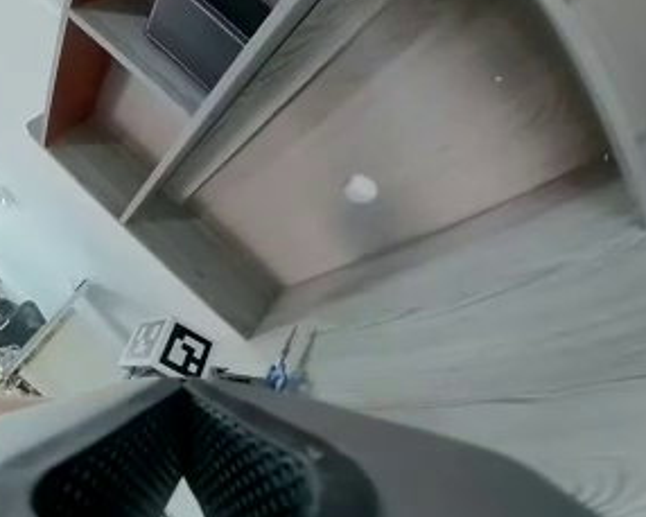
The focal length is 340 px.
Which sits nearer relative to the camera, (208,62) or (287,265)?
(208,62)

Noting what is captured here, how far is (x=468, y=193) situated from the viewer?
411 mm

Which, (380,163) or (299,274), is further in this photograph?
(299,274)

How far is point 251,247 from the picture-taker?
22.94 inches

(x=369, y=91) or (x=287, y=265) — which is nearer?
(x=369, y=91)

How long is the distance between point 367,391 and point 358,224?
0.221 m

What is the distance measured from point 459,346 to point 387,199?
20.0cm

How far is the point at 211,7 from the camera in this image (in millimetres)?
260

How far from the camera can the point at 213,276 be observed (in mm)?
557

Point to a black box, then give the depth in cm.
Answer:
[217,23], 26.7 cm

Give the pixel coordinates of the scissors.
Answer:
(276,375)

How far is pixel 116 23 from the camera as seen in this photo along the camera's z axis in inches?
10.71

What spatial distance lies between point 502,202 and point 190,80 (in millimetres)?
373

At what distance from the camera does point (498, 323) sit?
1.024 feet

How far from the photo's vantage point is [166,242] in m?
0.512

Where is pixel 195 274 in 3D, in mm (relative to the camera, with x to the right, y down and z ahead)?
(-202, 29, 537)

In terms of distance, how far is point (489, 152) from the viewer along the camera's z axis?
0.370 metres

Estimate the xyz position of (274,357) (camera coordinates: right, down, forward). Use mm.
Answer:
(-65, 146, 507)

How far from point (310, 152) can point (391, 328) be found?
0.227m
